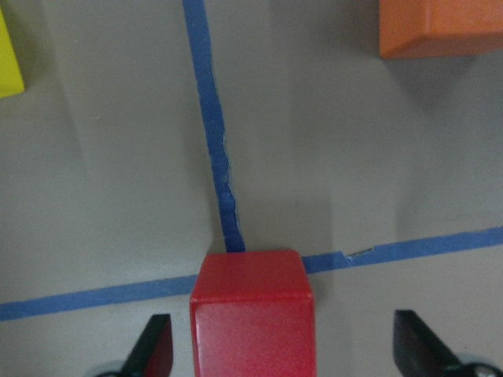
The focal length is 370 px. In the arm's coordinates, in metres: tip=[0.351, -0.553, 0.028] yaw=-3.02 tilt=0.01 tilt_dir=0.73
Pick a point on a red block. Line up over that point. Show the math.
Red block: at (251, 313)
Where the gripper would land: (279, 319)
Gap right in the image ~ -0.012 m
Gap up in the image ~ 0.012 m
Image right, in the arm's axes = (cos(yaw), sin(yaw)) = (cos(-3.02), sin(-3.02)) = (-0.993, -0.121)
Image up, in the arm's axes = (-sin(yaw), cos(yaw)) = (0.121, -0.993)
Move = gap right * image right + gap up * image up = -0.012 * (-0.993, -0.121) + 0.012 * (0.121, -0.993) = (0.013, -0.010) m
New position = tip + move = (0.351, -0.553) + (0.013, -0.010) = (0.364, -0.563) m
Length of the move = sqrt(0.013**2 + (-0.010)**2) = 0.016 m
Lined up to begin with (within 0.02 m)? 0.016 < 0.02, so yes
